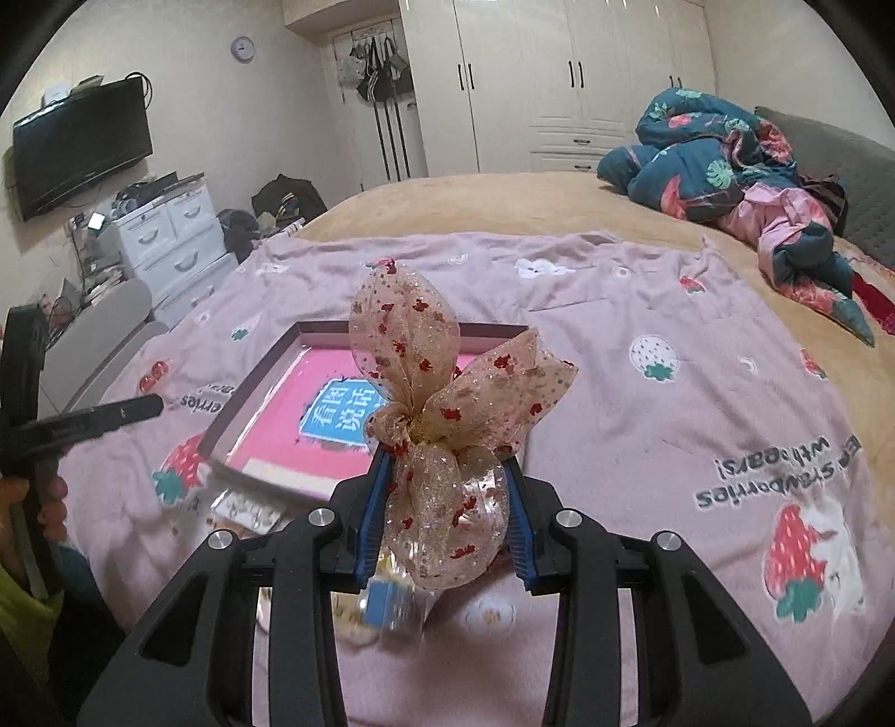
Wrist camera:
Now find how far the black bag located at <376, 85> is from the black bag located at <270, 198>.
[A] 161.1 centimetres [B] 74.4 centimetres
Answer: A
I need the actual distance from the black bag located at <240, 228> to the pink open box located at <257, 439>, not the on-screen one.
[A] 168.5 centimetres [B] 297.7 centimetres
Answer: A
